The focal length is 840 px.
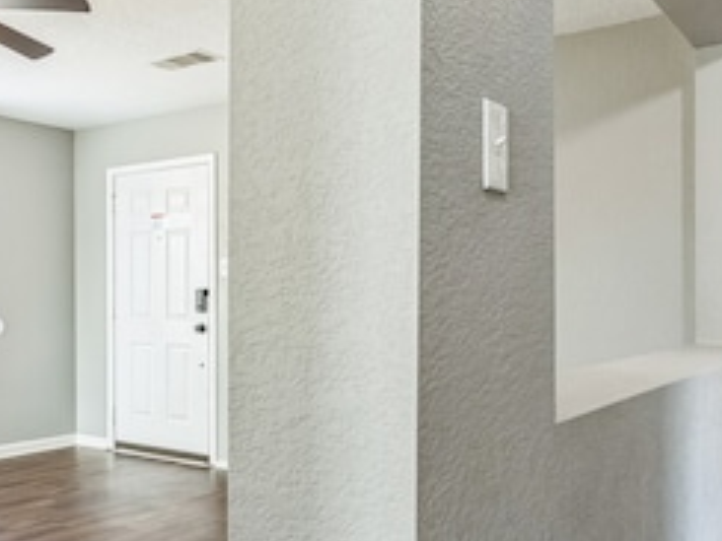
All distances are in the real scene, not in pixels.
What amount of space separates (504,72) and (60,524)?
371 centimetres

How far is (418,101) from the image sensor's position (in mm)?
1006

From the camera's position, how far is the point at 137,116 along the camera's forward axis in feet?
20.1

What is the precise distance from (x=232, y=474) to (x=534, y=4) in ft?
2.78

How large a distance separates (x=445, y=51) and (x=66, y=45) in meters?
3.77

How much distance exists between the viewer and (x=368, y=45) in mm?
1022

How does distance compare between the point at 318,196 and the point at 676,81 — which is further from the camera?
the point at 676,81

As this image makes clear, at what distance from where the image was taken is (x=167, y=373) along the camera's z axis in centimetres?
603

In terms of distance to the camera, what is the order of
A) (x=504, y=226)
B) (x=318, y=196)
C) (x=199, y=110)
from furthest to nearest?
(x=199, y=110) > (x=504, y=226) > (x=318, y=196)

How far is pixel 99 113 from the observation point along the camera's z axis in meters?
5.95

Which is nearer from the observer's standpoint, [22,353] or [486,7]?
[486,7]

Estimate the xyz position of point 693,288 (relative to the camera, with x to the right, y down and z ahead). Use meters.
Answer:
(1.41, 0.09, 4.05)

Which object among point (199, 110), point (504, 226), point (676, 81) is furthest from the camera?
point (199, 110)

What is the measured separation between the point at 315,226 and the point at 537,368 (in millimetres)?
507

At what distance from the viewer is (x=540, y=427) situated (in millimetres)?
1391

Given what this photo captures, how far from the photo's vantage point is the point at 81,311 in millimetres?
6490

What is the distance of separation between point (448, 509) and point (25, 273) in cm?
571

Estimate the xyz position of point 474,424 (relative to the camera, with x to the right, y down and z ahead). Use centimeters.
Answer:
(14, 20, 115)

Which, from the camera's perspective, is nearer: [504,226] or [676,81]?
[504,226]

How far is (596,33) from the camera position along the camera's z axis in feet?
15.2

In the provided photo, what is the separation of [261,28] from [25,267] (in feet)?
18.3

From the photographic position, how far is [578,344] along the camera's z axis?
4.54 m

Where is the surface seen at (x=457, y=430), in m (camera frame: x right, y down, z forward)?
(0.11, 0.20, 1.09)
